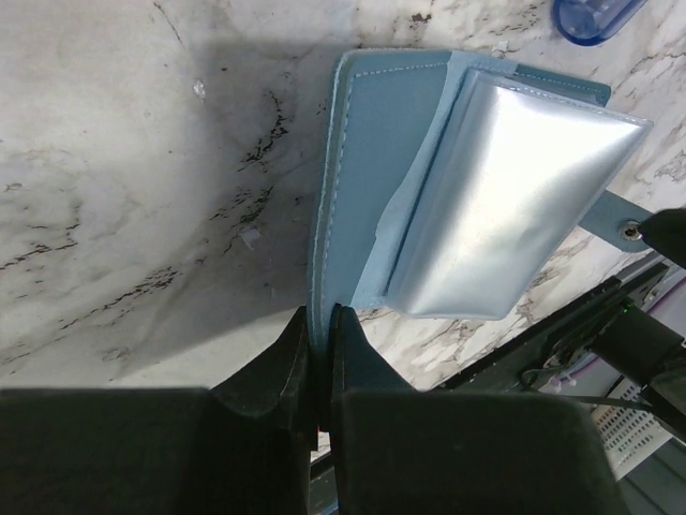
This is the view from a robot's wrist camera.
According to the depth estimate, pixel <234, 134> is 0.104 m from the camera.
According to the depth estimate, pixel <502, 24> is 0.131 m from the camera.
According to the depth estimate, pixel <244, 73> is 0.097 m from the camera.
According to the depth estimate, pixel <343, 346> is 0.104 m from the camera.
